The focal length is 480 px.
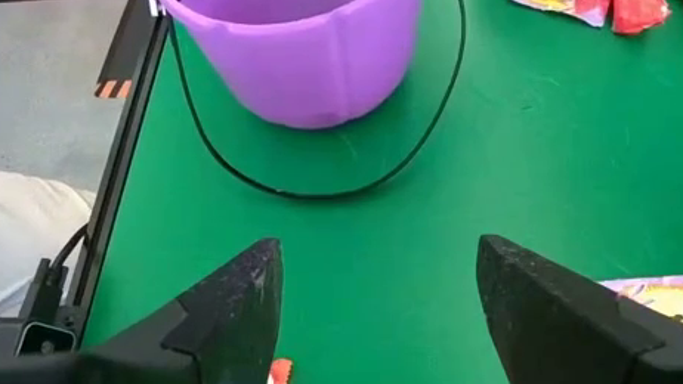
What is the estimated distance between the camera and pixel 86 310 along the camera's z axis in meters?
0.325

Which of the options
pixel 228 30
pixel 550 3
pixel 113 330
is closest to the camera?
pixel 228 30

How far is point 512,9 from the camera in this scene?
1.307 feet

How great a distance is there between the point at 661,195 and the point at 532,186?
81mm

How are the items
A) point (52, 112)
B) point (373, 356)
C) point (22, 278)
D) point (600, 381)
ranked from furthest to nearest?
point (52, 112), point (22, 278), point (373, 356), point (600, 381)

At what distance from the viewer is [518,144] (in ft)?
1.130

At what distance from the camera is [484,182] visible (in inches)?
13.20

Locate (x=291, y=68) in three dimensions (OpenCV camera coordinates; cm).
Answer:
(-2.8, -7.0, 27.1)

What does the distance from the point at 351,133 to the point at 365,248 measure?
92 mm

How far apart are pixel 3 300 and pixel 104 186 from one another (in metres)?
0.330

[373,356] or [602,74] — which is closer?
[373,356]

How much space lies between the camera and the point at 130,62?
1.552 meters

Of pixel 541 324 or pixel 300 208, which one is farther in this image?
pixel 300 208

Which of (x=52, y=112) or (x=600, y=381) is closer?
(x=600, y=381)

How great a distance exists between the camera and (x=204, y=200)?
354 mm

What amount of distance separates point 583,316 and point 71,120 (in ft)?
5.515

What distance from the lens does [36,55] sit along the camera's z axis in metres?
1.630

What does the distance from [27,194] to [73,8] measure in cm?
145.2

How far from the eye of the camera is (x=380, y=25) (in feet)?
0.866

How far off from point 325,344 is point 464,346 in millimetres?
85

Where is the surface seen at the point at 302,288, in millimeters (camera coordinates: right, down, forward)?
(-26, 64, 318)

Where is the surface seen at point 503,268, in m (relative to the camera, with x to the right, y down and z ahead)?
(0.031, 0.014, 0.091)

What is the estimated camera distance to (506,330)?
9.2cm
